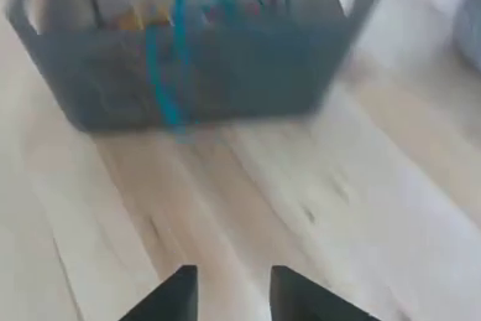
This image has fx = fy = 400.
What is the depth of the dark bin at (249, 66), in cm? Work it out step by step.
True size ≈ 17.0 cm
Edges: (32, 58), (343, 58)
Size in the image = 343 − 32 = 311 px
Distance from the camera = focal length × true size ÷ size in the image = 400 × 17.0 ÷ 311 = 21.9 cm
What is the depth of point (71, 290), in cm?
21.4
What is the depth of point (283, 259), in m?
0.223
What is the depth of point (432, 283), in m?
0.215
